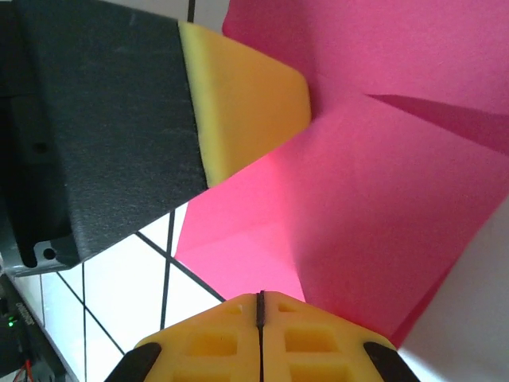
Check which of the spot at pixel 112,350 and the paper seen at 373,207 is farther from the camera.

spot at pixel 112,350

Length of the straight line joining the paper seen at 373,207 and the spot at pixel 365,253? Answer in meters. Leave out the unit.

0.014

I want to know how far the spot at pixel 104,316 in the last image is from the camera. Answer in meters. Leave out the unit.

0.227

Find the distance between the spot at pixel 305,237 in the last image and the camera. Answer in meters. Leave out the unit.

0.104

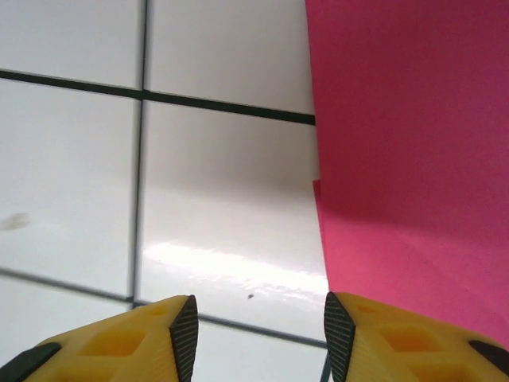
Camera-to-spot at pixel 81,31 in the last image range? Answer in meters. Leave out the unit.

0.127

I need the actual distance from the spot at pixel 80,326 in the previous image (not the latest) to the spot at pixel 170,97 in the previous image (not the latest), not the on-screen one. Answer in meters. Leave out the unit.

0.271

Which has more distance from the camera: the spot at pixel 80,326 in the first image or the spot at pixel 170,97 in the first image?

spot at pixel 80,326 in the first image

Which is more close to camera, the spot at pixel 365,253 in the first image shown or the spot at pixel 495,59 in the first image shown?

spot at pixel 495,59 in the first image shown

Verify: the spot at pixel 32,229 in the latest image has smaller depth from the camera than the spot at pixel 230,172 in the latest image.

No

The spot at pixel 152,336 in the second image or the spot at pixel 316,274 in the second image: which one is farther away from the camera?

spot at pixel 316,274 in the second image

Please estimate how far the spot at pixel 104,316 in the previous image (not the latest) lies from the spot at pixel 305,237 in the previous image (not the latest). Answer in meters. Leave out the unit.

0.191

